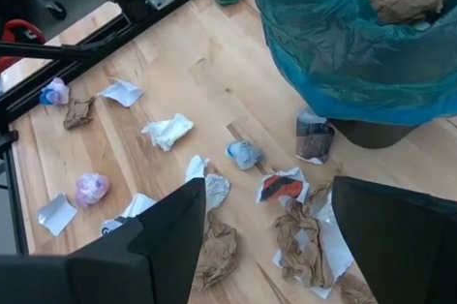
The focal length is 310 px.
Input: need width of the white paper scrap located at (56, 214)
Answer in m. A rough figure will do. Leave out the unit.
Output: 0.05
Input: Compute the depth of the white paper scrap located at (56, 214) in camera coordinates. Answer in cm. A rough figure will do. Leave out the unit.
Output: 49
